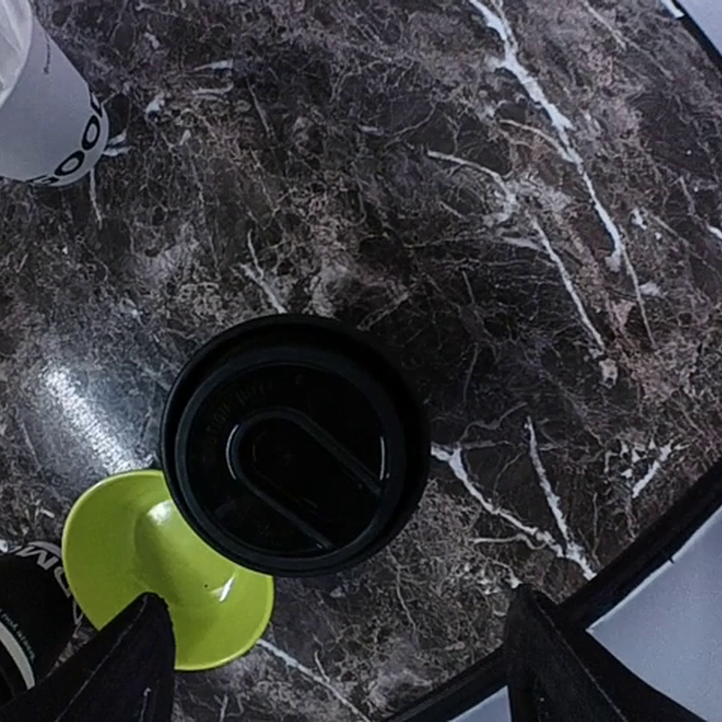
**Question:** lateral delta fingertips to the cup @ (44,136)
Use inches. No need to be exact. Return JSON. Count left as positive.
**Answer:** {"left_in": 6}

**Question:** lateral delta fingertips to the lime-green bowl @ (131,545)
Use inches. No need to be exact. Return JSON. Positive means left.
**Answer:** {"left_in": 5}

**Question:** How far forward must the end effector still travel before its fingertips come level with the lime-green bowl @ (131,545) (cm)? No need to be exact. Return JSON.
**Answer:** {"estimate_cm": 13}

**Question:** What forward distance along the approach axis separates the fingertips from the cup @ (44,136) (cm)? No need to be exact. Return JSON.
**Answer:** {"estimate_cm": 16}

